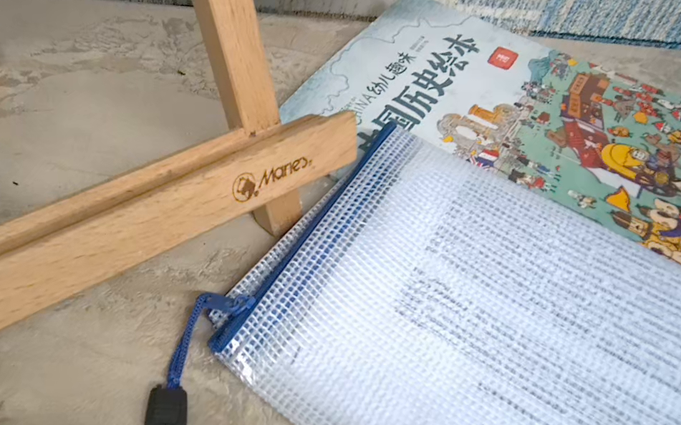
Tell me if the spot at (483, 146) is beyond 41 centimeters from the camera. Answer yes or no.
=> no
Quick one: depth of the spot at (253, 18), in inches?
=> 6.9 inches
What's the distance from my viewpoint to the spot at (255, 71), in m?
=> 0.180 meters
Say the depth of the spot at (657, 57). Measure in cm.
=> 40.8 centimeters
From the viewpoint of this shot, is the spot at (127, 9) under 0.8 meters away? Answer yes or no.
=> yes
